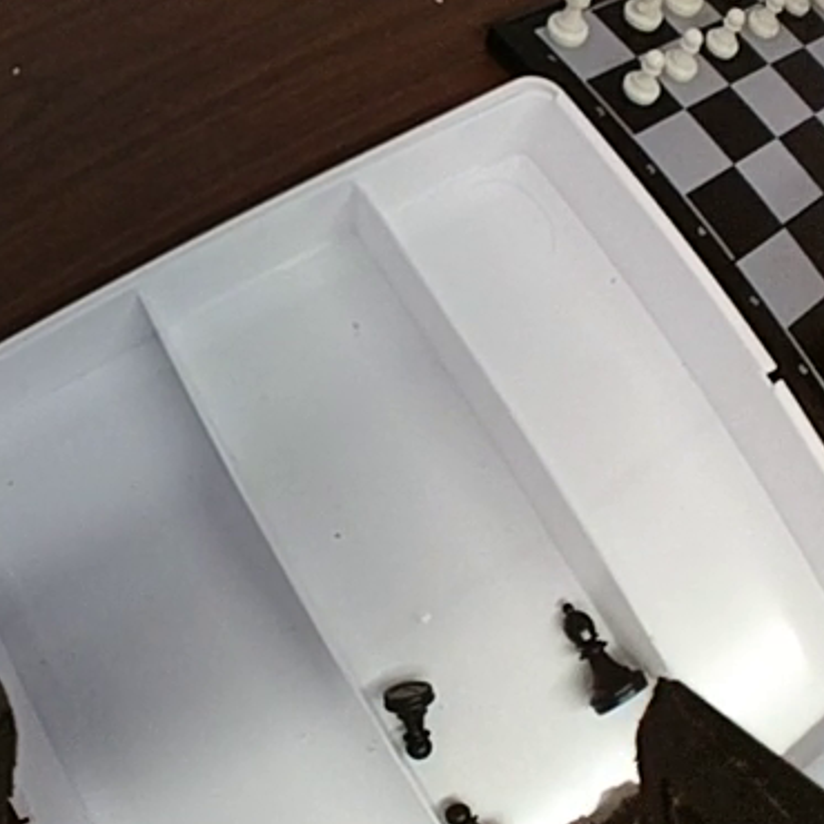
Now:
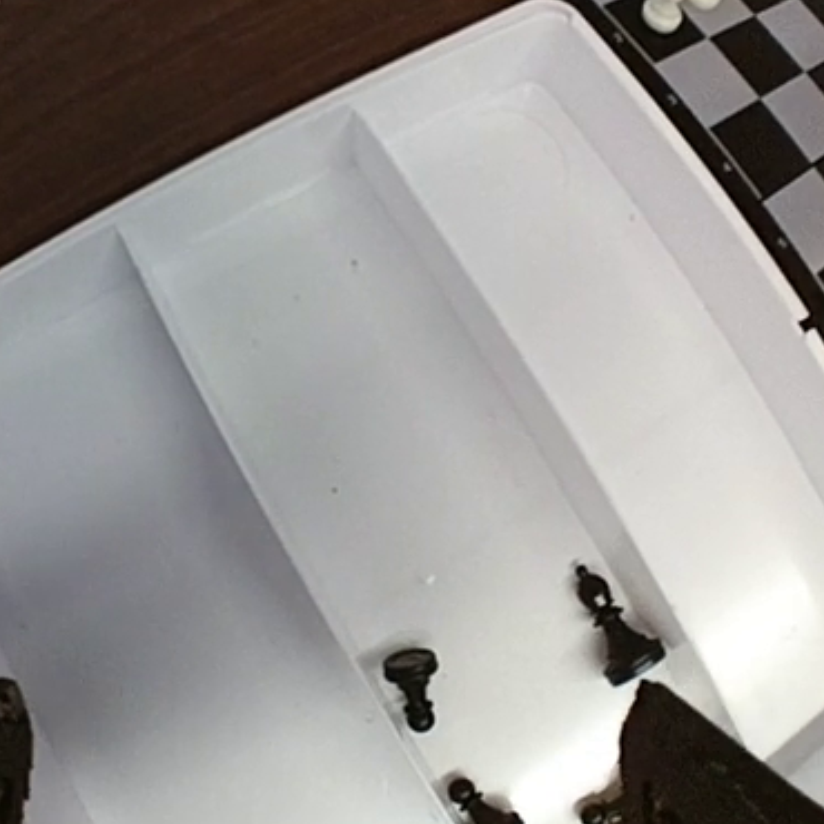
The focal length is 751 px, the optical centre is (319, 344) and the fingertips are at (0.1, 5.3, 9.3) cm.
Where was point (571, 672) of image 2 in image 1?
[559, 703]
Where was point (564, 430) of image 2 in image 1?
[550, 479]
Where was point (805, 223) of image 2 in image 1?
[776, 281]
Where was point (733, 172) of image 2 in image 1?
[708, 236]
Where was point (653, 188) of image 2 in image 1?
[632, 253]
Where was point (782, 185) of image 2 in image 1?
[755, 246]
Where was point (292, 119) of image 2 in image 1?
[300, 192]
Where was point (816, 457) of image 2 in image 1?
[788, 500]
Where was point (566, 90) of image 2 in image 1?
[552, 163]
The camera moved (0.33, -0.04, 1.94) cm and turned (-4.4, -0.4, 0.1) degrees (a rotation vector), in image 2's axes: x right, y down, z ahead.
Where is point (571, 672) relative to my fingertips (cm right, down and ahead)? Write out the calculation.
Match in image 1: (559, 703)
Lens distortion: too large to triangulate
Estimated depth: about 20.2 cm
Right of the camera: about 7.5 cm
Down from the camera: about 9.8 cm
From the fingertips = (right, down, depth) - fingertips = (7.5, 9.8, 20.2) - (0.1, 5.3, 9.3) = (7.4, 4.5, 10.9) cm
Between the fingers? no
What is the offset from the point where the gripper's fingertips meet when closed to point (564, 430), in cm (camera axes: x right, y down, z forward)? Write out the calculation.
Match in image 1: (550, 479)
Lens distortion: too large to triangulate
Estimated depth: about 20.9 cm
Right of the camera: about 7.1 cm
Down from the camera: about 2.5 cm
From the fingertips = (right, down, depth) - fingertips = (7.1, 2.5, 20.9) - (0.1, 5.3, 9.3) = (7.0, -2.8, 11.6) cm
Between the fingers? no
